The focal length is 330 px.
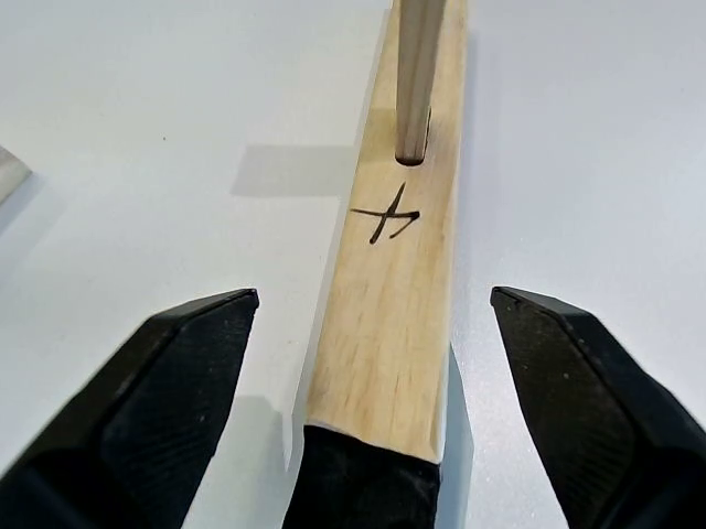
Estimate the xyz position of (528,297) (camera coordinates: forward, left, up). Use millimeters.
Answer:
(89, -43, -5)

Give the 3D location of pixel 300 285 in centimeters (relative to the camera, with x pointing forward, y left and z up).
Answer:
(14.6, 2.9, -0.3)

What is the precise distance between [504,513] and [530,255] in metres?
0.096

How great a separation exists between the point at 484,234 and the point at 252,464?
0.128m

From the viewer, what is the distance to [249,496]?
11.3 cm

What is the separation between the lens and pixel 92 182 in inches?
6.85

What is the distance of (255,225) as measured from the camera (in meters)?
0.159

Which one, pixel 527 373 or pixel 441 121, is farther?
pixel 441 121

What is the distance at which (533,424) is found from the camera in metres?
0.077

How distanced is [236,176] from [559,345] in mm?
161

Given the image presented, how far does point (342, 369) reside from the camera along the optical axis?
0.311 ft

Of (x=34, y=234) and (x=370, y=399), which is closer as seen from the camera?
(x=370, y=399)

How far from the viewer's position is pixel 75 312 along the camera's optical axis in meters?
0.146

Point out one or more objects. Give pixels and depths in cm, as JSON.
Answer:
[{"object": "marked leg", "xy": [385, 276], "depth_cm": 10.9}]

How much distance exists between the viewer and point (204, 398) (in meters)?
0.076

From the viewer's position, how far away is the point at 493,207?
15.2 centimetres

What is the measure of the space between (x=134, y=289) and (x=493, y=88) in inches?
8.12

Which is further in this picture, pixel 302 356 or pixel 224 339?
pixel 302 356
